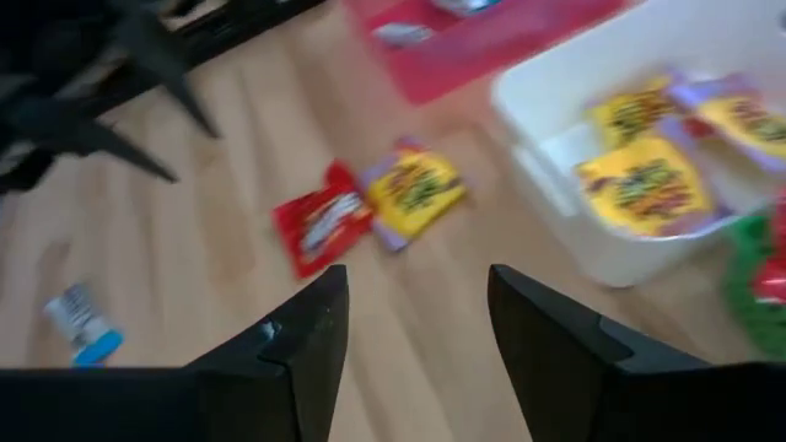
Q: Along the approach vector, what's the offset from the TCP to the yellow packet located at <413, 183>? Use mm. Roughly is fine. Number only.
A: 199
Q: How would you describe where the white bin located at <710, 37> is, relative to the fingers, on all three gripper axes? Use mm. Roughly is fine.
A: 217 to the right, 78 up, 212 forward
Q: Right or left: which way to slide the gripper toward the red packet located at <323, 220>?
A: left
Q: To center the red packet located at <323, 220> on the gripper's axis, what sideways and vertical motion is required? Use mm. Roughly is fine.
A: 62 to the left, 53 down
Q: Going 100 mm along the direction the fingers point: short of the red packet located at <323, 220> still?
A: Yes
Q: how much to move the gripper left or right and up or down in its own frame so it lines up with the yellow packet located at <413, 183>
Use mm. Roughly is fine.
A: 6 to the right, 26 down
